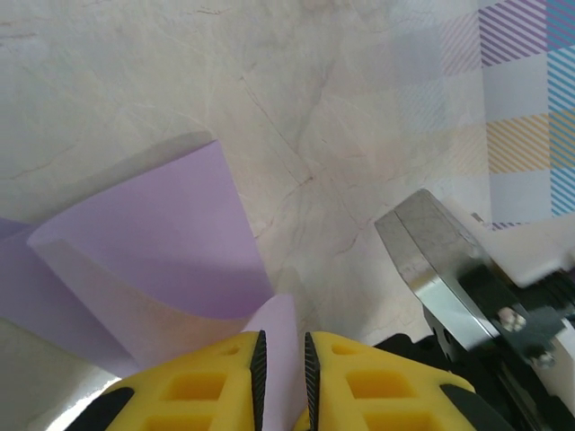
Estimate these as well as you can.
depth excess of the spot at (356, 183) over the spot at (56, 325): 12.1 cm.
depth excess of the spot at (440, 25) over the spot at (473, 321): 25.1 cm.
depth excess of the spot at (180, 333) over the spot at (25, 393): 3.2 cm.
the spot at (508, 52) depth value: 51.9 cm.
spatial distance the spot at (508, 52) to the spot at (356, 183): 48.3 cm.
